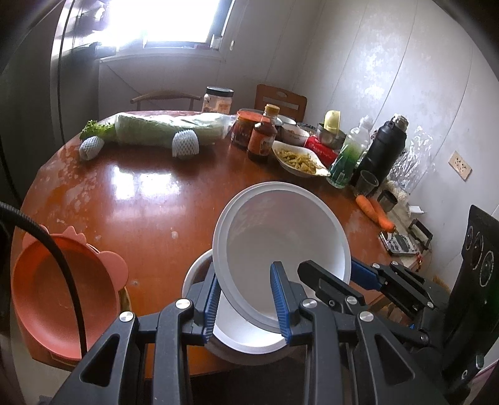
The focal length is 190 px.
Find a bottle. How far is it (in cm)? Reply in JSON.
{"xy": [264, 132], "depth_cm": 43.5}
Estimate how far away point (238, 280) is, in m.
0.141
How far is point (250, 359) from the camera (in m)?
0.143
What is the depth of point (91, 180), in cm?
28.9
